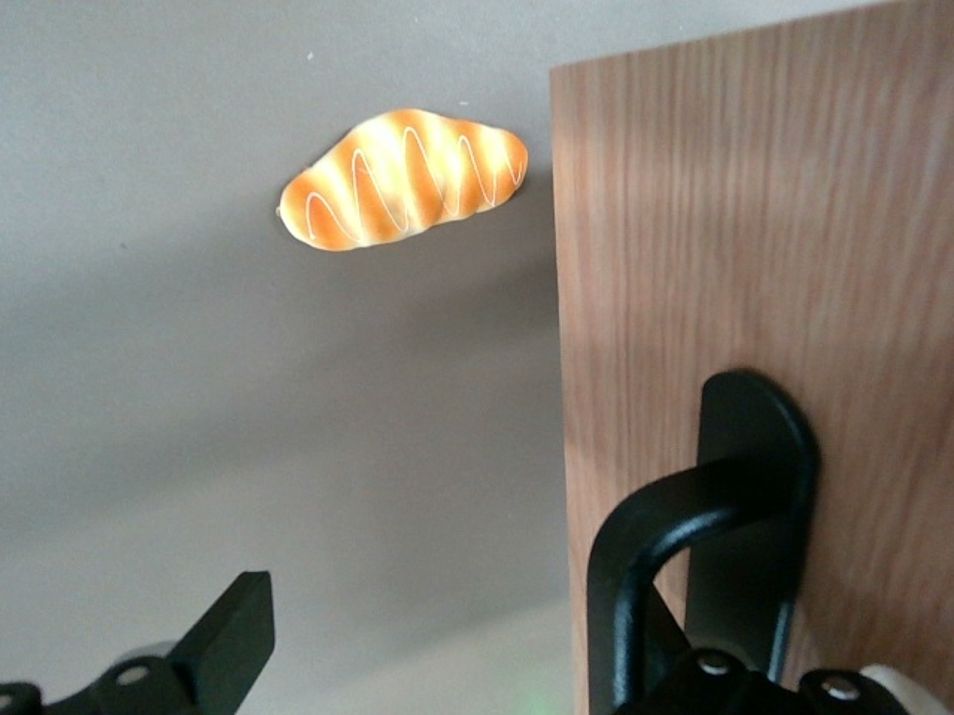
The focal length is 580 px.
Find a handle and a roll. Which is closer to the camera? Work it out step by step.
Handle: pixel (746, 492), depth ≈ 12.2 cm
Roll: pixel (403, 179), depth ≈ 28.8 cm
Depths: 12.2 < 28.8
Closer: handle
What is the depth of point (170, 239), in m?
0.30
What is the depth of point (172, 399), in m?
0.33
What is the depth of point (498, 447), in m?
0.41
